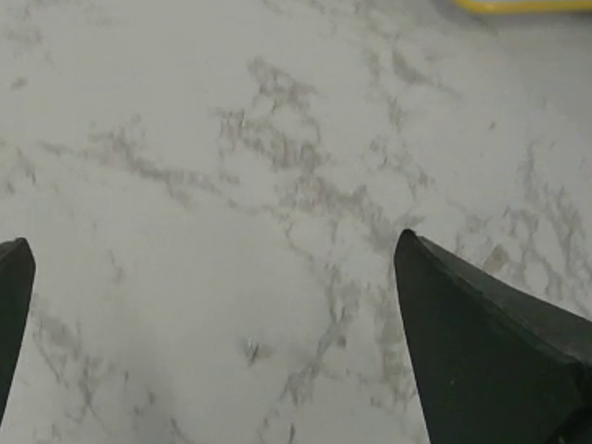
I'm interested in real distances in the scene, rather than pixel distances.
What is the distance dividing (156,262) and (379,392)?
0.125 metres

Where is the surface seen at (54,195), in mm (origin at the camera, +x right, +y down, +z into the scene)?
(-134, -14, 341)

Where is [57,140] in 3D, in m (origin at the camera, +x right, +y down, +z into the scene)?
(-0.140, -0.048, 0.360)

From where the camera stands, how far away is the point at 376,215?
0.351m

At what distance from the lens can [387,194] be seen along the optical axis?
35.8cm

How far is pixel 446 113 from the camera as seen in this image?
1.287 ft

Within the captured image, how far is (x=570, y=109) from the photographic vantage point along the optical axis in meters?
0.400

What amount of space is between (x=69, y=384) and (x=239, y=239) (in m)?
0.110

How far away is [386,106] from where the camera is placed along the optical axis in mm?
391

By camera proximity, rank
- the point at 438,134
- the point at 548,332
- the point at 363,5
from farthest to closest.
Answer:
the point at 363,5, the point at 438,134, the point at 548,332

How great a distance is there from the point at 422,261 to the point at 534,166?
26.5 cm

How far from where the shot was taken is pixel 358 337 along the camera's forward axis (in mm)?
314

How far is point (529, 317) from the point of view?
102 millimetres

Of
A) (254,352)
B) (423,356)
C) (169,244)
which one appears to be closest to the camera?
(423,356)

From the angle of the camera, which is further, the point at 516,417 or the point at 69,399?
the point at 69,399

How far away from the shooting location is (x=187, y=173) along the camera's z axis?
0.355 metres

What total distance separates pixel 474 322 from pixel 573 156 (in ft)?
0.996

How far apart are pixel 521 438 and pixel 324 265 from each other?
0.238 meters

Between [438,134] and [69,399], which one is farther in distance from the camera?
[438,134]

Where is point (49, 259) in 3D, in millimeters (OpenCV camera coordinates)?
(-128, 20, 321)

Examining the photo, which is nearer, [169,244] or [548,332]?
[548,332]

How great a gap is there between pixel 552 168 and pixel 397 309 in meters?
0.130

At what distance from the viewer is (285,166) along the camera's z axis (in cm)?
36.3
